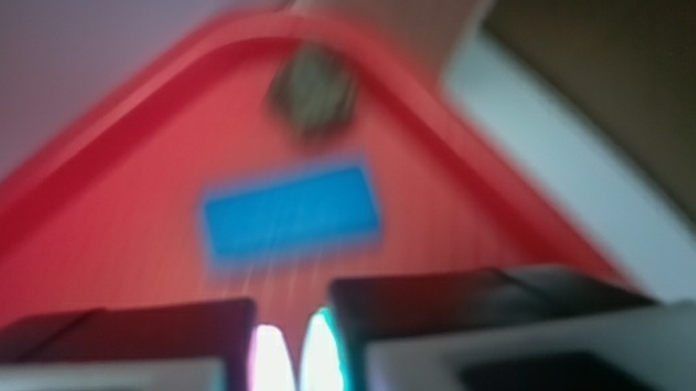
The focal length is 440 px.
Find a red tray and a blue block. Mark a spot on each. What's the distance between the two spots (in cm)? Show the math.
Red tray: at (91, 226), depth: about 16.9 cm
Blue block: at (299, 213), depth: about 15.2 cm
Offset in the image plane: about 8.0 cm
Depth offset = 16.9 - 15.2 = 1.7 cm
Total distance = sqrt(offset in the image plane^2 + depth offset^2) = sqrt(8.0^2 + 1.7^2) = 8.2 cm
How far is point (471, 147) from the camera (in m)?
0.15
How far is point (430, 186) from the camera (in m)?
0.17
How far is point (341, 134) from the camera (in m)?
0.17
